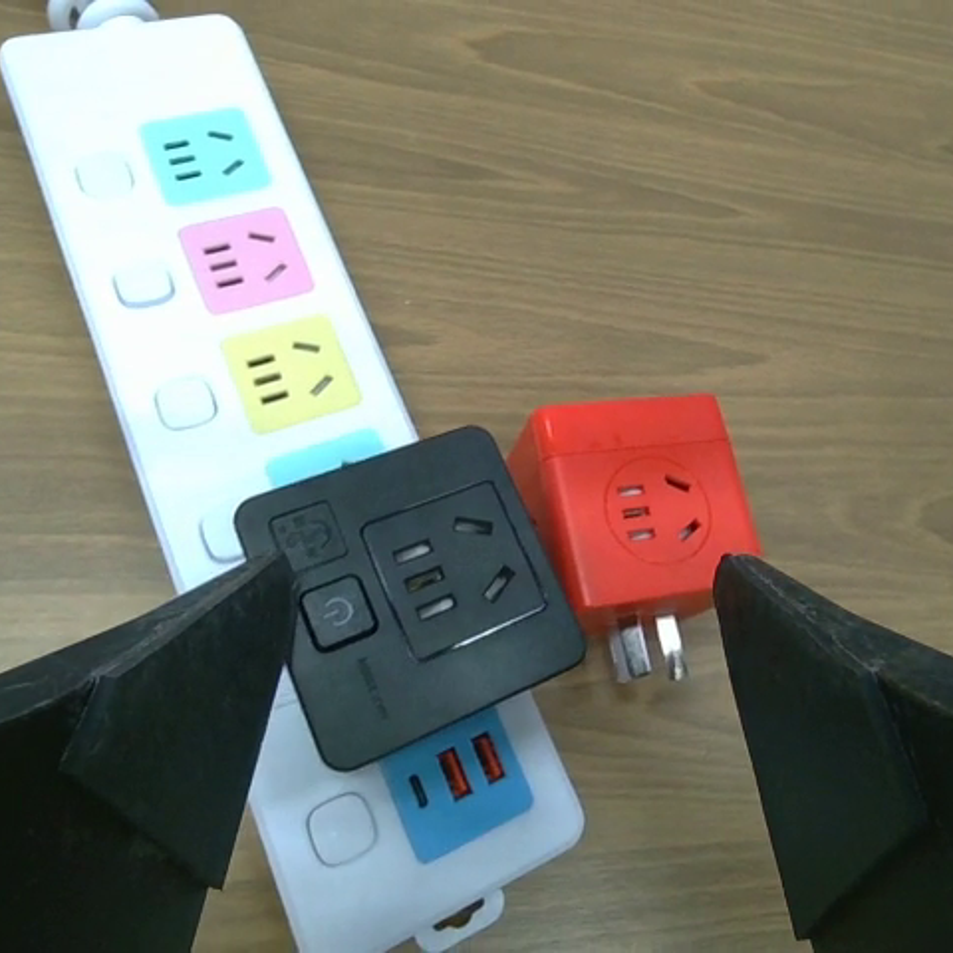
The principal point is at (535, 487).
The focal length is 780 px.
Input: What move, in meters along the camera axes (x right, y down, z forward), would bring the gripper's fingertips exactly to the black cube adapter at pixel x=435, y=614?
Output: -0.015, 0.010, 0.010
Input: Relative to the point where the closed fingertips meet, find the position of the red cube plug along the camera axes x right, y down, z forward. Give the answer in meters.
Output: 0.032, -0.017, 0.064
